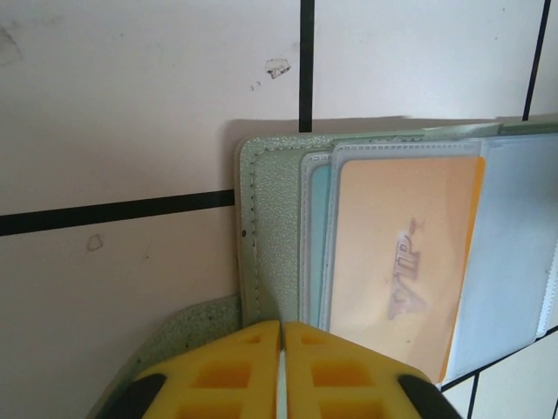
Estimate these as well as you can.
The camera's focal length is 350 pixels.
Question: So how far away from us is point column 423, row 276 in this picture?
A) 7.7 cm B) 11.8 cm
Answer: B)

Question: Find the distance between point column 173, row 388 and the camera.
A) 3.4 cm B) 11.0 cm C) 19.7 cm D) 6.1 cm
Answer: D)

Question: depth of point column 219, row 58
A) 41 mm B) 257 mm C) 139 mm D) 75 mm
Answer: D)

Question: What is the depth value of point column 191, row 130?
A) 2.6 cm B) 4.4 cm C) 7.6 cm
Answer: C)

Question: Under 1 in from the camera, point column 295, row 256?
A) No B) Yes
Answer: A)

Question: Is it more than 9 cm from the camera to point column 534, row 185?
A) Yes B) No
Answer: A)

